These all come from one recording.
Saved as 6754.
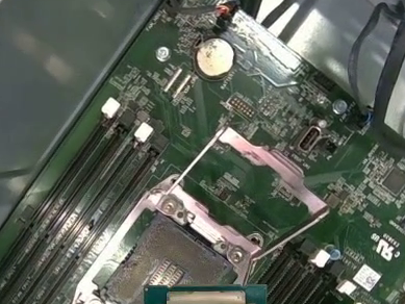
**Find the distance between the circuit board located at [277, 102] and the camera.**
235 millimetres.

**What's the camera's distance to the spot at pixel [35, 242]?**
222 millimetres.

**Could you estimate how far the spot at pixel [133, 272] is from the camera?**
226 millimetres.

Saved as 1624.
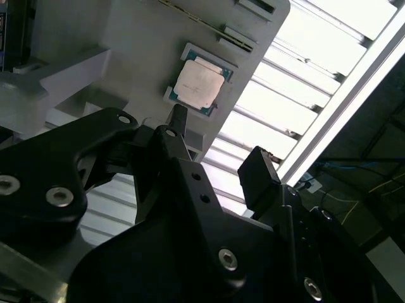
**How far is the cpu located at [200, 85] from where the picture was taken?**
255 millimetres.

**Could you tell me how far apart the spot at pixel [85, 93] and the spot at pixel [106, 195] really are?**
152 millimetres.

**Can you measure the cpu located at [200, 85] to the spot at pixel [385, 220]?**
1406 millimetres.

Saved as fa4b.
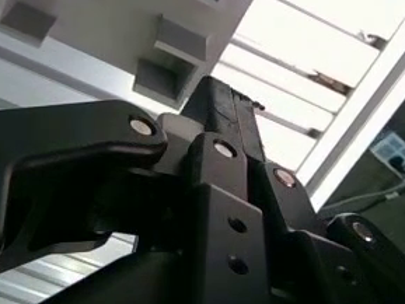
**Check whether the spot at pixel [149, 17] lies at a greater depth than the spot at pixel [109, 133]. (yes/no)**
Yes.

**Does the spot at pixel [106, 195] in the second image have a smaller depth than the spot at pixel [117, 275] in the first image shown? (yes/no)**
No.

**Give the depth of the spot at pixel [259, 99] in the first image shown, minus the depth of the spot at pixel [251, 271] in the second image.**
165 millimetres.

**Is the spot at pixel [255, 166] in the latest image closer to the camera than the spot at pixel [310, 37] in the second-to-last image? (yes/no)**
Yes.

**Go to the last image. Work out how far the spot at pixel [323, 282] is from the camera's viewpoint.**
90 millimetres.

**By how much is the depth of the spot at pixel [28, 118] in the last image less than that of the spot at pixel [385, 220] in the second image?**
1139 millimetres.

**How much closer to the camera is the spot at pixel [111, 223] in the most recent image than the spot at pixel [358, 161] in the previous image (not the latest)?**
1088 millimetres.

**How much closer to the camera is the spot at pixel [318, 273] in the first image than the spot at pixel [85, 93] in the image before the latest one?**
51 millimetres.

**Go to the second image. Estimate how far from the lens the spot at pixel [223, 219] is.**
75 millimetres.

